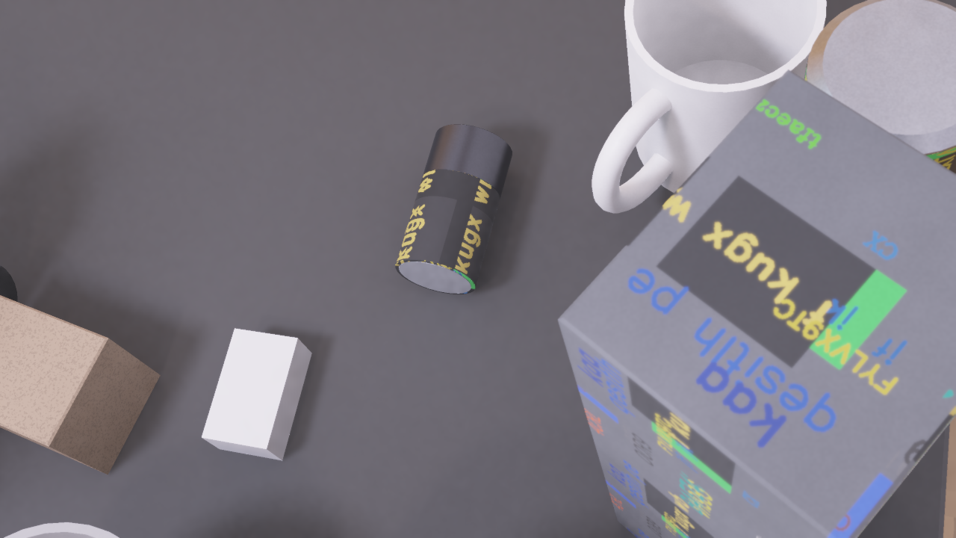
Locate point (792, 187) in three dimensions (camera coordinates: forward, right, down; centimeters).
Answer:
(22.0, 6.2, -1.6)

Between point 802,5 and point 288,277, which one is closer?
point 802,5

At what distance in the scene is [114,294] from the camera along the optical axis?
48.4cm

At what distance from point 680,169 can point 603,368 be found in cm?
22.8

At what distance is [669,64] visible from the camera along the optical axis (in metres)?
0.468

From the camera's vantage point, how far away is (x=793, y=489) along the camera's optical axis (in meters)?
0.198

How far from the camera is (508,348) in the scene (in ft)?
1.458

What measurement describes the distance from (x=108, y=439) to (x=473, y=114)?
203 millimetres

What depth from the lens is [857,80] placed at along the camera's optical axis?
315 millimetres

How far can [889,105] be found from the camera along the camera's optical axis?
1.018 ft

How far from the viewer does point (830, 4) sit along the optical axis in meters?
0.481

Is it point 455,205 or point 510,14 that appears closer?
point 455,205

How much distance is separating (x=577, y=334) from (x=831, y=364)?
4.7 centimetres

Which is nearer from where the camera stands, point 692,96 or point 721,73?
point 692,96

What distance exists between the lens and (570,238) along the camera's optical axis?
458 mm

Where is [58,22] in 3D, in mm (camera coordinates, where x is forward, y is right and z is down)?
(550, -206, -121)

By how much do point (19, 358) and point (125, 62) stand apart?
17.1cm
